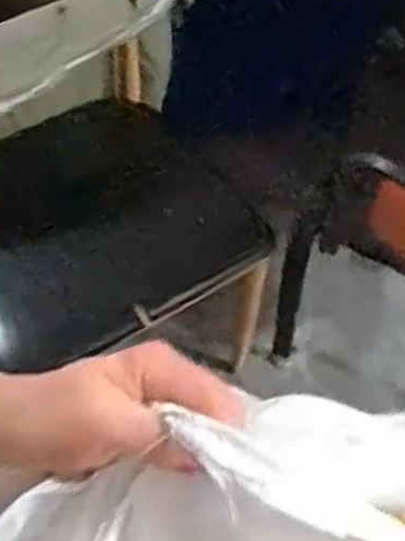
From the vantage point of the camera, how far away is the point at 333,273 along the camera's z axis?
1925 millimetres

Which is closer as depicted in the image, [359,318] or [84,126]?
[84,126]

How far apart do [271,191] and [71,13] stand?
525 millimetres

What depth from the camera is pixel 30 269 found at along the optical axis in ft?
5.209

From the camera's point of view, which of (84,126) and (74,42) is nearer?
(74,42)

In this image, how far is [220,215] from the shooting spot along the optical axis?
1.611 meters

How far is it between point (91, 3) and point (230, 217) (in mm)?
511

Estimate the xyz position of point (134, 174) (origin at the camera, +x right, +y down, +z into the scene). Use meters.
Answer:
(-0.130, -0.185, 1.606)

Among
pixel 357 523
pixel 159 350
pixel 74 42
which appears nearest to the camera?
pixel 357 523

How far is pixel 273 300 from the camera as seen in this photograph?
5.125 feet

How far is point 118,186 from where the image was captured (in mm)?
1602

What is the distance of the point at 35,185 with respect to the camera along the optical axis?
1.571 metres

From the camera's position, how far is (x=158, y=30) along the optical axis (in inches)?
57.98

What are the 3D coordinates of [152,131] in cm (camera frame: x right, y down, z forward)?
(-9.8, -27.1, 161.8)

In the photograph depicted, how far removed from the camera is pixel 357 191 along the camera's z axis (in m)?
1.448

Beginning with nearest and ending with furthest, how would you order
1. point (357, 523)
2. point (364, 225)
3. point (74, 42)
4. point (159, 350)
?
point (357, 523) < point (159, 350) < point (74, 42) < point (364, 225)

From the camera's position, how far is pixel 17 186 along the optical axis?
1.566 m

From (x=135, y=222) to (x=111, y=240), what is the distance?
2.29 inches

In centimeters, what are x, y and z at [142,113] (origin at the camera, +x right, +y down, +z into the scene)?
(-11.6, -30.4, 160.1)

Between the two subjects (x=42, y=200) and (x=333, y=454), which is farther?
(x=42, y=200)

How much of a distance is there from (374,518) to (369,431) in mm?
58

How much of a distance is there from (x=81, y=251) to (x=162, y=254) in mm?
154

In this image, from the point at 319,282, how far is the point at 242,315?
48.1cm
